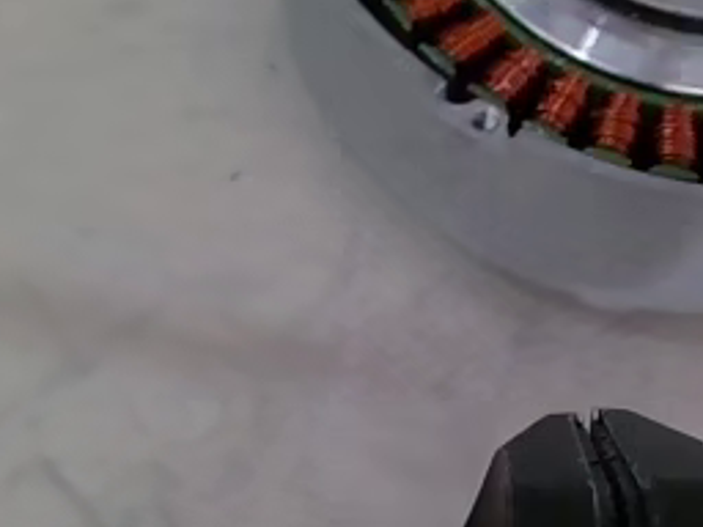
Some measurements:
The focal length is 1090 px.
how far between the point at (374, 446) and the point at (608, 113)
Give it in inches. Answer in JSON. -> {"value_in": 1.7}
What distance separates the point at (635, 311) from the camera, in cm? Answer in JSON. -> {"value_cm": 12.3}
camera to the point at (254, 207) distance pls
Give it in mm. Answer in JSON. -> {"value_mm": 130}
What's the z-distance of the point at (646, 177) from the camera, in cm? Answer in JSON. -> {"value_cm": 9.9}
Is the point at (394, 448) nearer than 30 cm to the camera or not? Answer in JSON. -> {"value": true}
